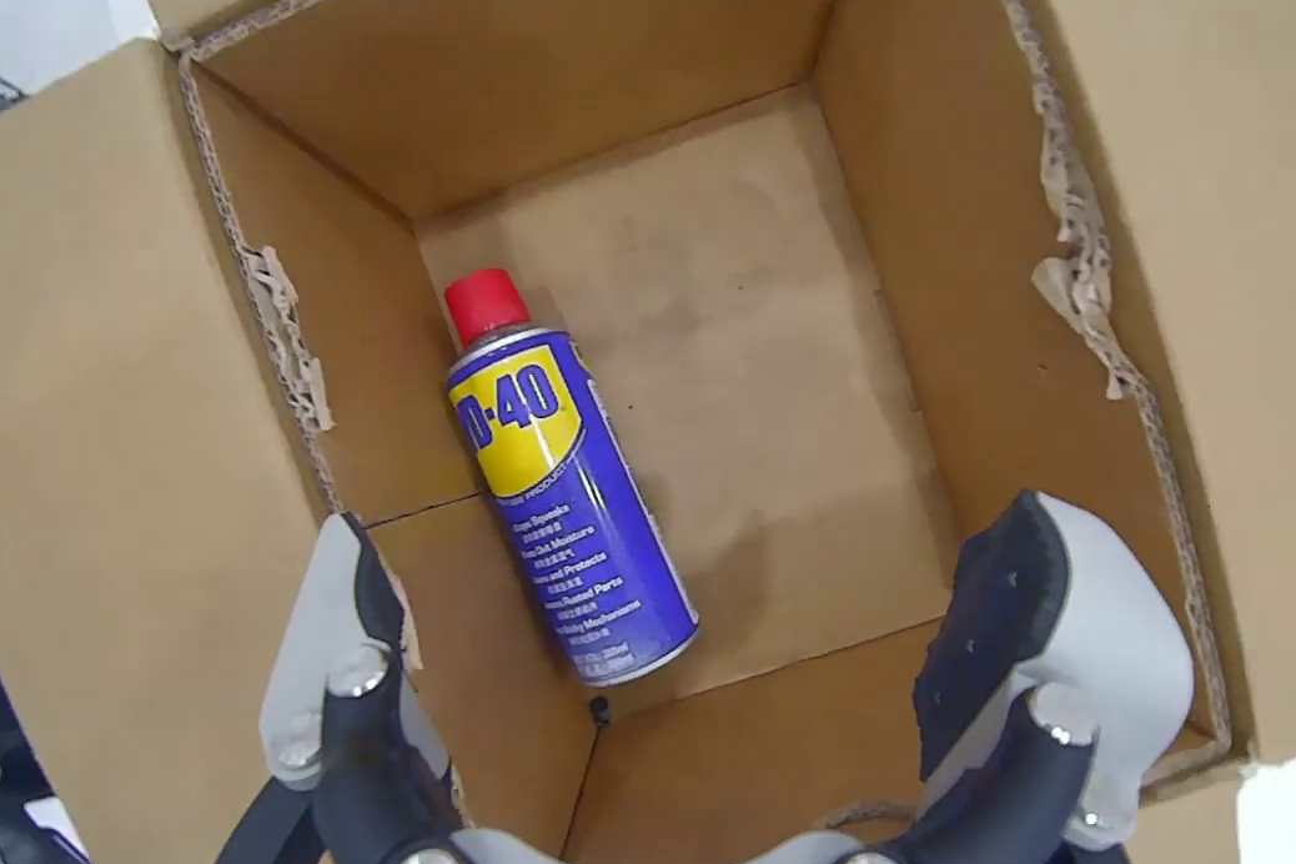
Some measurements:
Comparing the can seen at x=523, y=392 and the brown cardboard box seen at x=756, y=136, the smaller distance from the camera belongs to the can.
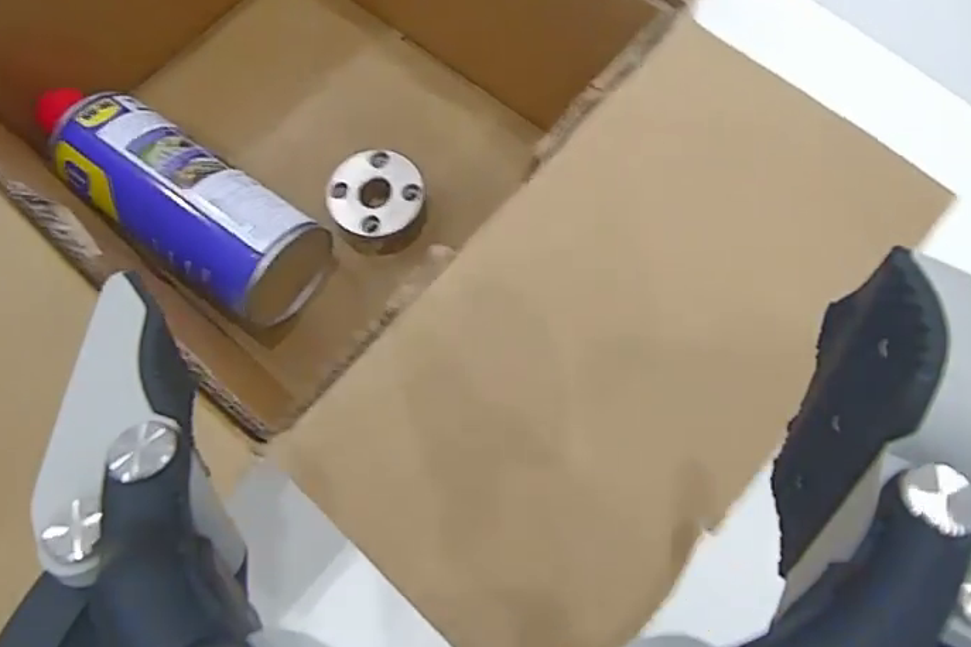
Comparing the spray can seen at x=222, y=229 and the round metal flange seen at x=373, y=192, the smaller distance from the camera belongs to the spray can.
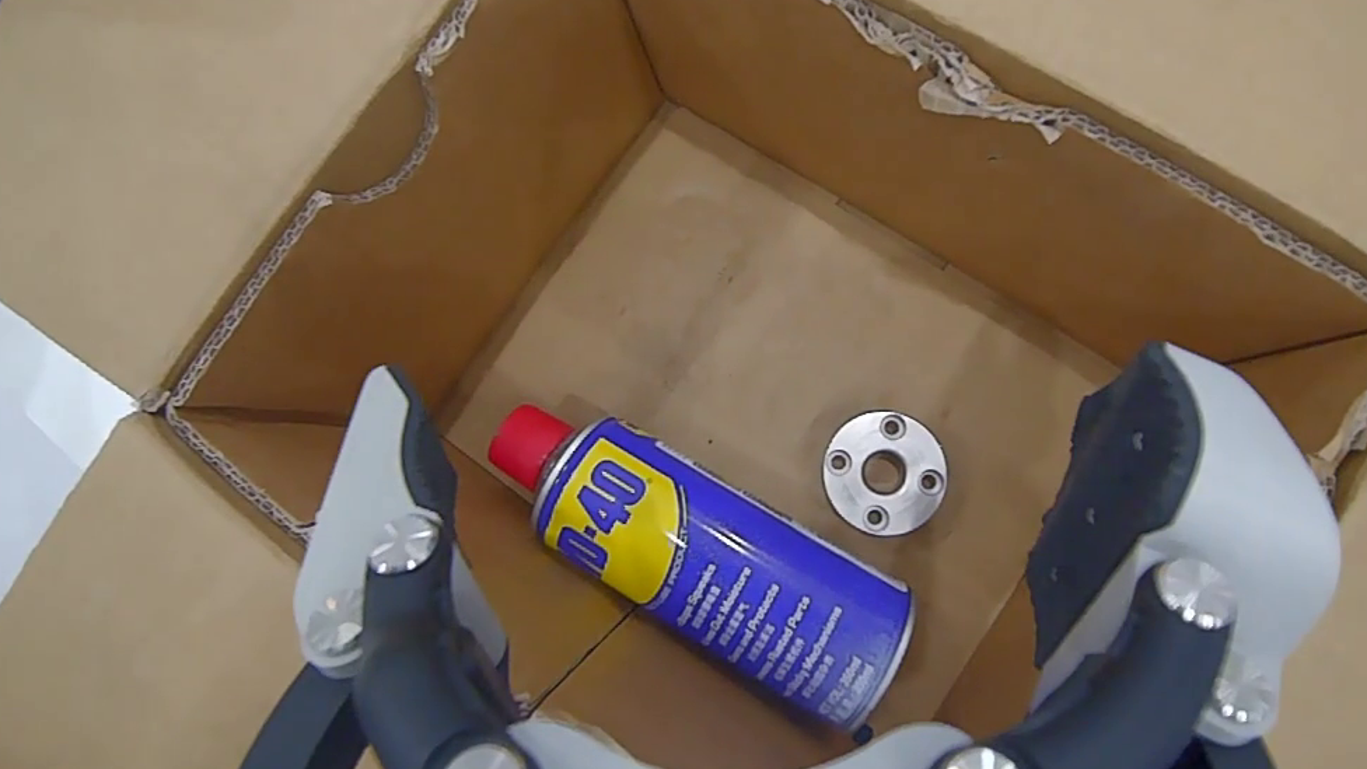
Comparing the cardboard box seen at x=937, y=41 and the round metal flange seen at x=881, y=462, the smaller distance from the camera belongs to the cardboard box.
